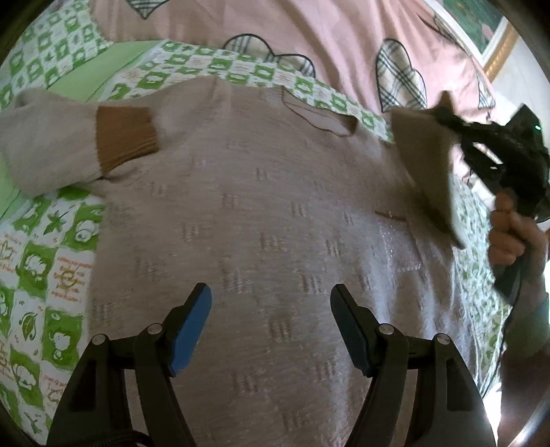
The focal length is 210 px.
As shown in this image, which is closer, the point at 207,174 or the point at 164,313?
the point at 164,313

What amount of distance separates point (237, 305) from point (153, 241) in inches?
3.06

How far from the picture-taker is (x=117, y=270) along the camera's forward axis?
11.9 cm

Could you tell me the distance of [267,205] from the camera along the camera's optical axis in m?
0.185

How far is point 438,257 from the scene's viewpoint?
258mm

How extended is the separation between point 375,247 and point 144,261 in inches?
8.82

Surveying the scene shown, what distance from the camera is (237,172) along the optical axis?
19.1 centimetres

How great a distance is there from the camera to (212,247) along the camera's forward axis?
0.498 ft

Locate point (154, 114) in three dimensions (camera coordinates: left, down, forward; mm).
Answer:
(127, -128, 181)

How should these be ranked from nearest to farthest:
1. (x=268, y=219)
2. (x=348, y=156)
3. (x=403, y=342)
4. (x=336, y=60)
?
(x=403, y=342) < (x=268, y=219) < (x=348, y=156) < (x=336, y=60)

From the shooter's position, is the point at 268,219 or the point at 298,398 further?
the point at 268,219

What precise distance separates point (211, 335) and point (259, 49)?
18.21 inches

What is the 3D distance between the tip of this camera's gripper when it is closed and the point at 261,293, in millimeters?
22

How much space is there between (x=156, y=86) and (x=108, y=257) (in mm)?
244

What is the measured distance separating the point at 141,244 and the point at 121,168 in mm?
79

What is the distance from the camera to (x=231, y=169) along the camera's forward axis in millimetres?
190

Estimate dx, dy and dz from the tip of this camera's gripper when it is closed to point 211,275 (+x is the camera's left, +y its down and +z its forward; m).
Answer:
(0.041, -0.004, 0.011)

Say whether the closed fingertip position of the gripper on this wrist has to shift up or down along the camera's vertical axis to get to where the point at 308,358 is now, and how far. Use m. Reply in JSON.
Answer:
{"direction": "down", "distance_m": 0.059}

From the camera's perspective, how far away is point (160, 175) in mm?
168

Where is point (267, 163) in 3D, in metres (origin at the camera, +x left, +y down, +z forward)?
(0.004, -0.068, 0.207)

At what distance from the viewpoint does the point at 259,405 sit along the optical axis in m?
0.104

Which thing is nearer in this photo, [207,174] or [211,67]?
[207,174]

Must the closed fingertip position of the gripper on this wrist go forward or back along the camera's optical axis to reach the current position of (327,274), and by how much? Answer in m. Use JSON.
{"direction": "forward", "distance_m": 0.047}

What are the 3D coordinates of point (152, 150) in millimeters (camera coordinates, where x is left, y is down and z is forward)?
(114, -79, 172)

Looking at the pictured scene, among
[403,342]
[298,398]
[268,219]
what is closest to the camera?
[403,342]

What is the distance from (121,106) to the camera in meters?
0.179

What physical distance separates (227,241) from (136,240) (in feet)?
0.233
